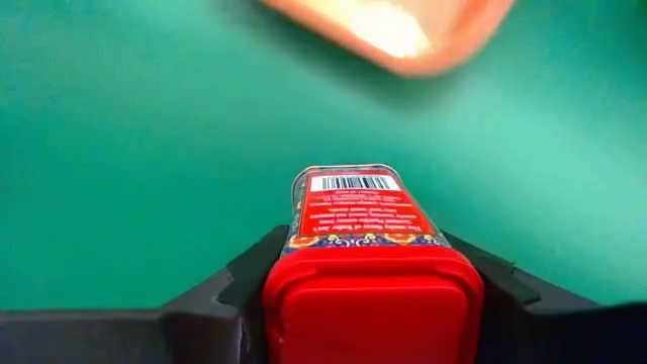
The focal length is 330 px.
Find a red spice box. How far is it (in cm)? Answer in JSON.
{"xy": [374, 292], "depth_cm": 6.4}
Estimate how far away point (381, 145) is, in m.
0.233
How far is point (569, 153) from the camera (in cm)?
21.3
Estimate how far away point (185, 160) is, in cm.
26.0
